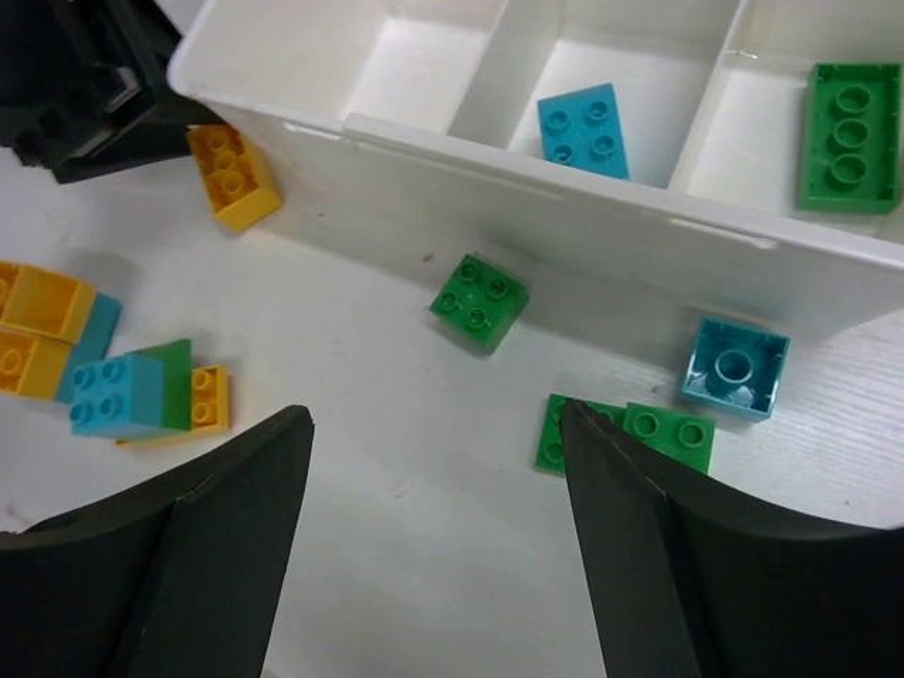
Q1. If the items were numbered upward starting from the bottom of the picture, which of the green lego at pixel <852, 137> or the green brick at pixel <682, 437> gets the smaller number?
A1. the green brick

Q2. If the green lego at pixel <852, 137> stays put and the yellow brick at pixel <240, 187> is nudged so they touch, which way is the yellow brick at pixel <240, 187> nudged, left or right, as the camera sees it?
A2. right

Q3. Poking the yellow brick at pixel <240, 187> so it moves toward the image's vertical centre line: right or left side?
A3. left

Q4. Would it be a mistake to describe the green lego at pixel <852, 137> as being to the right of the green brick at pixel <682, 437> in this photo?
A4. no

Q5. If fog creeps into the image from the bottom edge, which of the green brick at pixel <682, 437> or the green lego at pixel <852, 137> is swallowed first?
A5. the green brick

